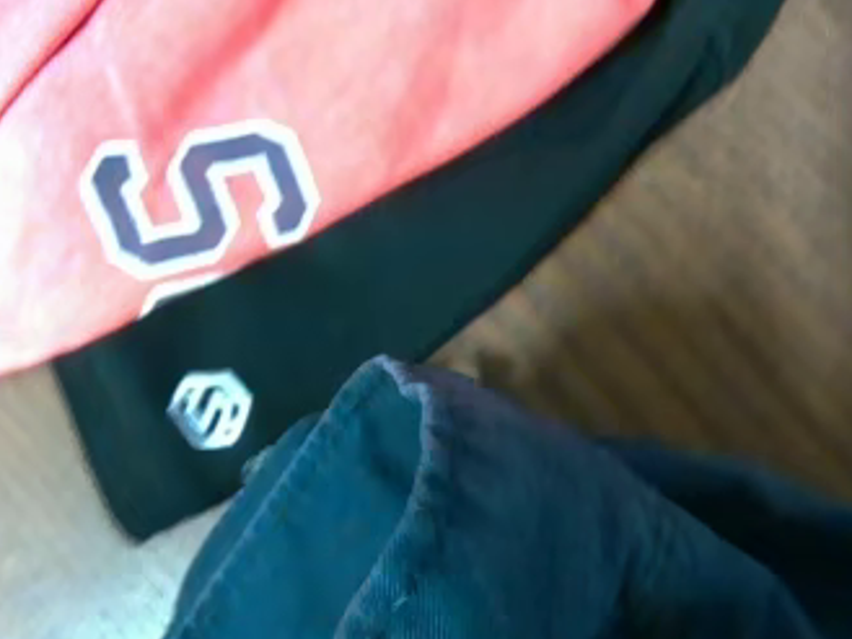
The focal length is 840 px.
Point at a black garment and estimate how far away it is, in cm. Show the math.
Pixel: (371, 291)
Opposite edges: (91, 460), (764, 33)
Size in the image = √((764 - 91)² + (460 - 33)²) = 797 px
Actual size ≈ 19.5 cm
Depth = focal length · actual size / size in the image = 840 · 19.5 / 797 = 20.6 cm
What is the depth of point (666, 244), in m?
0.21
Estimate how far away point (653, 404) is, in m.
0.20
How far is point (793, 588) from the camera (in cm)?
19.6
